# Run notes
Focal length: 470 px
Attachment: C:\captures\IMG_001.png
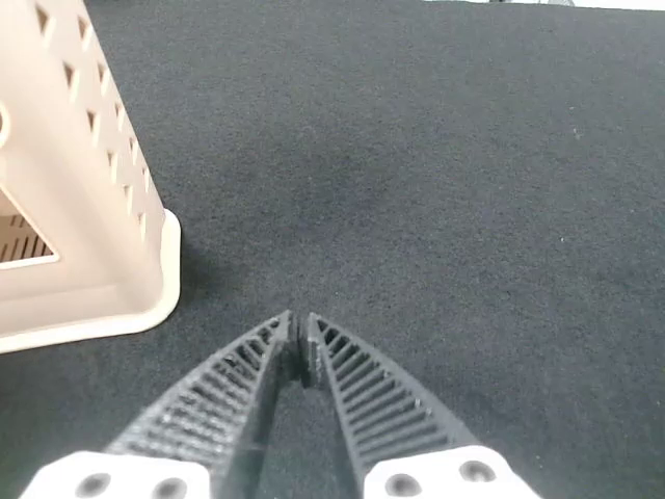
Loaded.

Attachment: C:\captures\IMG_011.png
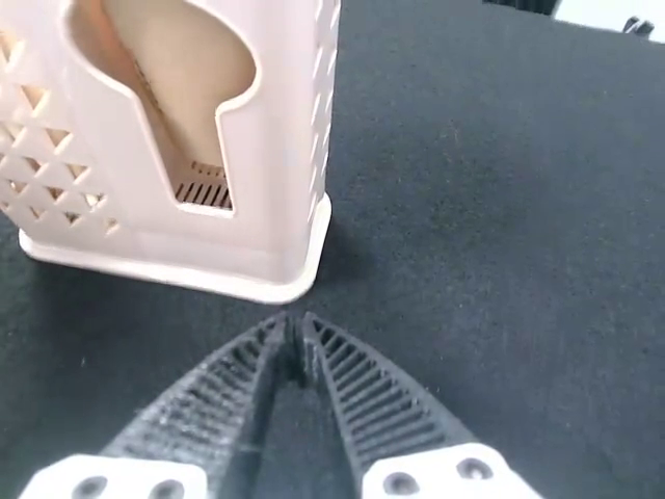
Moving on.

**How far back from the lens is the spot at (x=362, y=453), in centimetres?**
8.5 centimetres.

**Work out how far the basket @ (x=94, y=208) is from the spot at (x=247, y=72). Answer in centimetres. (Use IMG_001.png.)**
20.6 centimetres.

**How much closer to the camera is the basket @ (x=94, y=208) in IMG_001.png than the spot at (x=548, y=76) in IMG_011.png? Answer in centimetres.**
17.1 centimetres.

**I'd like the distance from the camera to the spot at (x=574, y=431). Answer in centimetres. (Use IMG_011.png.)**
18.2 centimetres.

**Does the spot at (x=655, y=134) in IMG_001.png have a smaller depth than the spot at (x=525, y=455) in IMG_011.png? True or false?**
False.

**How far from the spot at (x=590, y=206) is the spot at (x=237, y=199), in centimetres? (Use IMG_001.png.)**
18.4 centimetres.

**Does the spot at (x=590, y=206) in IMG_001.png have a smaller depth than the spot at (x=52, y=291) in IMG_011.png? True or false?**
False.

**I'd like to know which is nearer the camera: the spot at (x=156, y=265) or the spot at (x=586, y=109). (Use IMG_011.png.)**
The spot at (x=156, y=265).

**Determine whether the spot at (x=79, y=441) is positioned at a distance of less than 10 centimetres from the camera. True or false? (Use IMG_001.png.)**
False.

